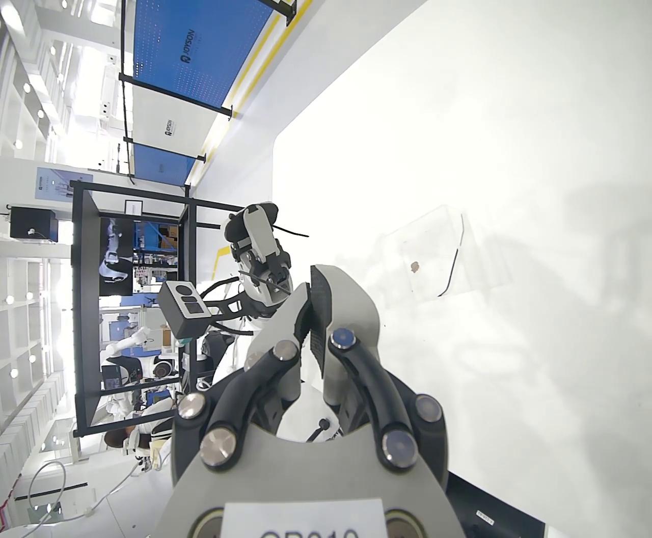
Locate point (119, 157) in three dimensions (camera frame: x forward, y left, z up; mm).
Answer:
(3408, 3007, 1655)

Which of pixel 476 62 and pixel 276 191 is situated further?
pixel 276 191

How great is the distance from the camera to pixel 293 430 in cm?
153.2

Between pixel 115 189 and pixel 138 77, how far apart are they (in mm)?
2141

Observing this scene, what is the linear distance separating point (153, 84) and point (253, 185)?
1.327 metres

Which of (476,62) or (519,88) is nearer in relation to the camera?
(519,88)

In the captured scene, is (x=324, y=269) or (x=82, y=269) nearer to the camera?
(x=324, y=269)

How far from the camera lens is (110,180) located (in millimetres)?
3411

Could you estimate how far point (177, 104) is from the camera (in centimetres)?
239.0

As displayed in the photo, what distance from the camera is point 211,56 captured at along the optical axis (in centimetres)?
185.6

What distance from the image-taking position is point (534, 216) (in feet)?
0.719

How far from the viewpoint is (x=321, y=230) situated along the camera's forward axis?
0.489 metres

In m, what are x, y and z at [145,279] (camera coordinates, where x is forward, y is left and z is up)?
(3.189, 2.356, -0.147)

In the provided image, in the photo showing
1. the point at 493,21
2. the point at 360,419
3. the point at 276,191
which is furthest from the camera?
the point at 276,191

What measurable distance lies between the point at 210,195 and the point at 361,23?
2.713 m

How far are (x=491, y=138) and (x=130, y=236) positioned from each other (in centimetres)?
370.4

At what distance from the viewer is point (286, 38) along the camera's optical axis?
5.978ft

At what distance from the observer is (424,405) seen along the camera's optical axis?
0.069 meters

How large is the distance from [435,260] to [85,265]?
1004 mm

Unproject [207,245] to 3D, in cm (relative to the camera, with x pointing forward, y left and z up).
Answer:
(334.8, 158.6, 30.5)

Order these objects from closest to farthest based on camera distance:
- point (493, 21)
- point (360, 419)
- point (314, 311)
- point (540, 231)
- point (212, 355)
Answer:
point (360, 419)
point (314, 311)
point (540, 231)
point (493, 21)
point (212, 355)

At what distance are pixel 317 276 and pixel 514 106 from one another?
287mm

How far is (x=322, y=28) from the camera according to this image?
150.9cm
